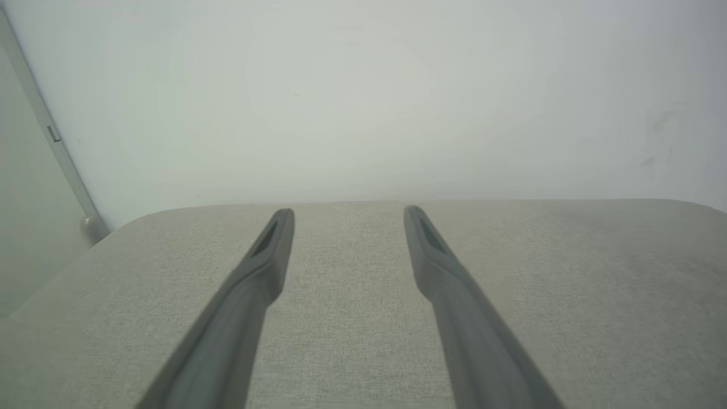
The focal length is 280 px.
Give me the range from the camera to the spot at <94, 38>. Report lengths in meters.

0.512m

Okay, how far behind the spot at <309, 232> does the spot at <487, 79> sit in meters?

0.169m

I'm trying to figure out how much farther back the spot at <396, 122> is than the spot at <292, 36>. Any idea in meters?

0.080m

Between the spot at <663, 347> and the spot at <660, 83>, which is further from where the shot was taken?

The spot at <660, 83>

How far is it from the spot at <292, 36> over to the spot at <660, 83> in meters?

0.792m

